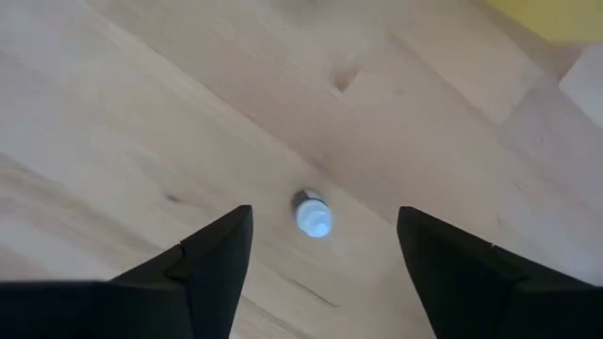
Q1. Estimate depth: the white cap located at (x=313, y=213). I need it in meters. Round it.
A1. About 0.16 metres

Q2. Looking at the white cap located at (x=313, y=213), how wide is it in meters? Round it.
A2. About 0.02 metres

